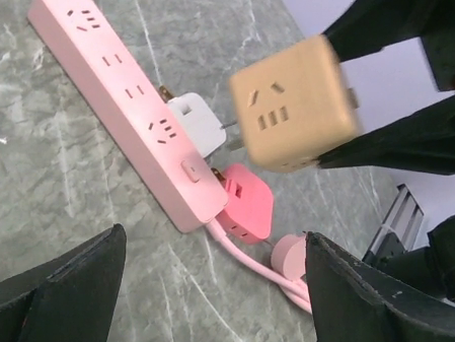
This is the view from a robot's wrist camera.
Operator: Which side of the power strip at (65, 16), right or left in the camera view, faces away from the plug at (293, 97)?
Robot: Left
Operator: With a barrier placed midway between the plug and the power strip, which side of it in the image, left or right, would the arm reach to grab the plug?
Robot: Right
